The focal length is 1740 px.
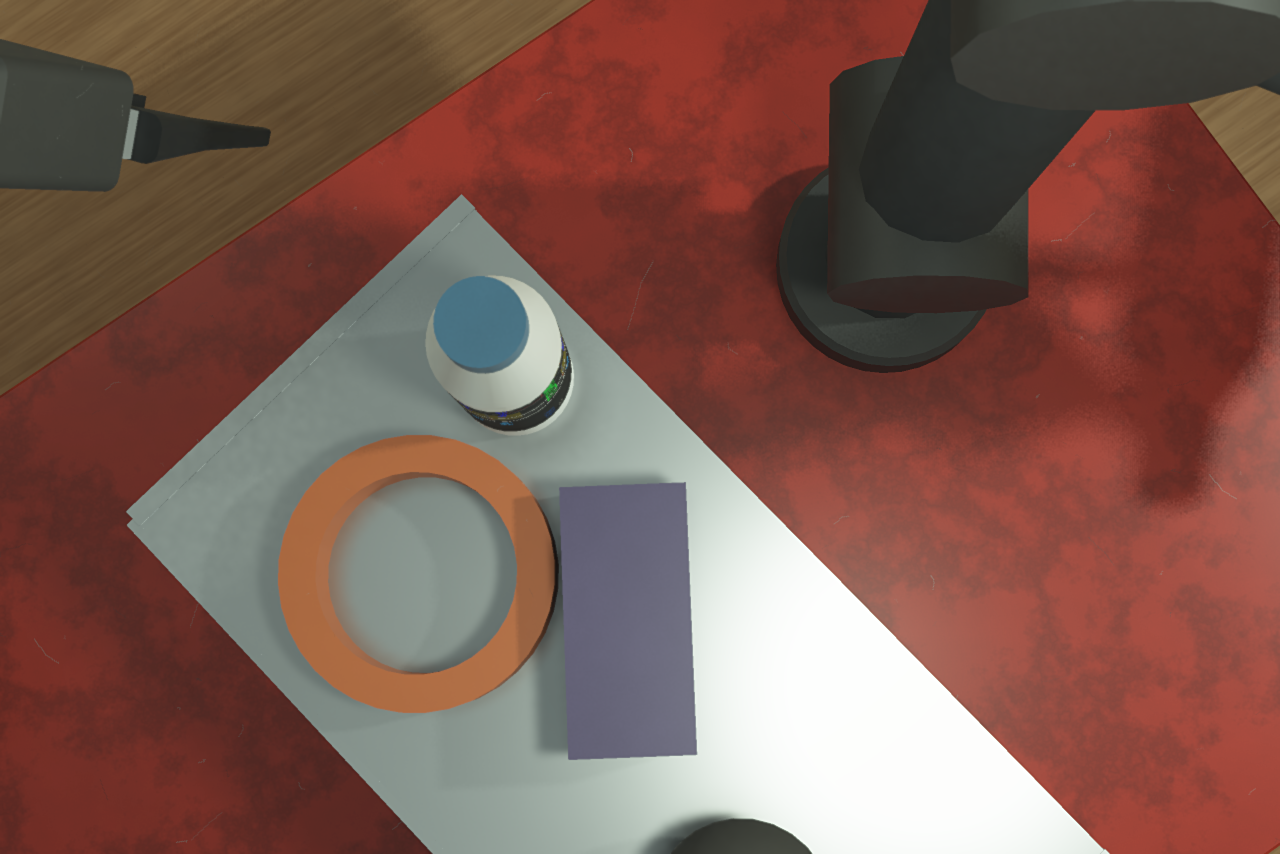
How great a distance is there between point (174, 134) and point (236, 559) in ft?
0.594

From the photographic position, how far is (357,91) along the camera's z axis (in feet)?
5.393

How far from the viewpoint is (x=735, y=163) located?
3.328 feet

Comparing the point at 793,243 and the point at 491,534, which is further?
the point at 793,243

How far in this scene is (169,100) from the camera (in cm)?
164.7

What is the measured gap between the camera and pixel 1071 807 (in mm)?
969

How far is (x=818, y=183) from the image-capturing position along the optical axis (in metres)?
0.976

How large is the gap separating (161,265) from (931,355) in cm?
90.7

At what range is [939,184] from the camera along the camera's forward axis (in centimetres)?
69.0

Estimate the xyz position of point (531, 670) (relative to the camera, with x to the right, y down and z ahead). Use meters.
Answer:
(-0.042, 0.094, 0.671)

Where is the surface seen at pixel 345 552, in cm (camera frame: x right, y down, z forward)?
(-11.5, 4.9, 67.8)

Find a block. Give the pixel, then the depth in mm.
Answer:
[627,621], 636 mm

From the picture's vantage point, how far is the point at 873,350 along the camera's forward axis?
0.965m

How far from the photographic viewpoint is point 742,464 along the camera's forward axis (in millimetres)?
994

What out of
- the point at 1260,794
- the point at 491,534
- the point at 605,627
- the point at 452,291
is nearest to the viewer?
the point at 452,291

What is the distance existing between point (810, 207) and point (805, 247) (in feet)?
0.076

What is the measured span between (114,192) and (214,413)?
714 mm

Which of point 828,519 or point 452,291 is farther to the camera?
point 828,519
